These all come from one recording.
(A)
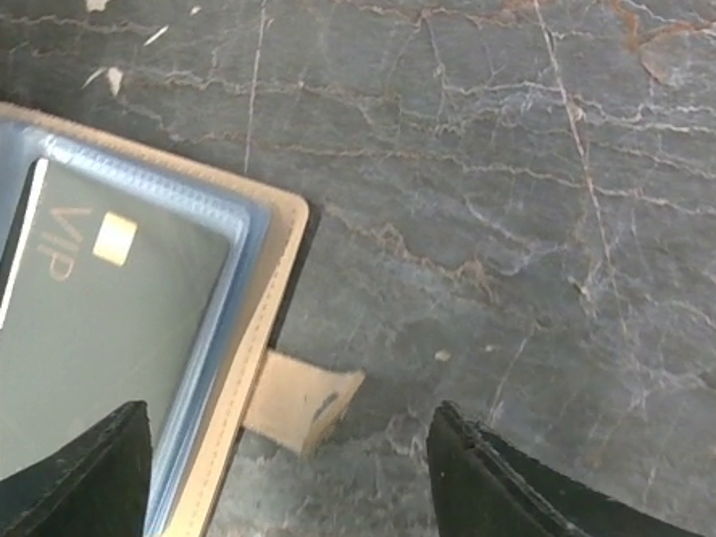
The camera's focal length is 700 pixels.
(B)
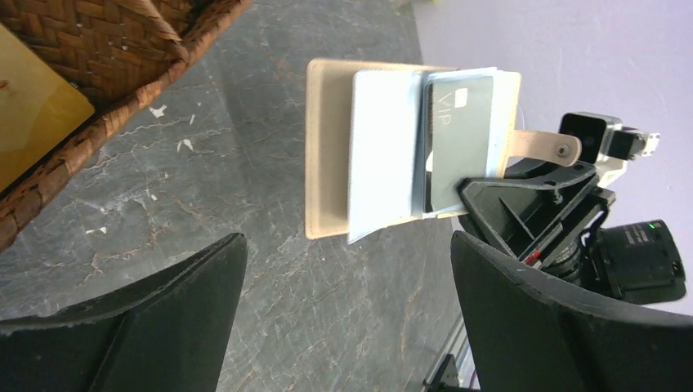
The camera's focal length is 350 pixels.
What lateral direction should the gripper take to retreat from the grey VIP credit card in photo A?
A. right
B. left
A
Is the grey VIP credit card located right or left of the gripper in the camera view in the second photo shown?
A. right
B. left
A
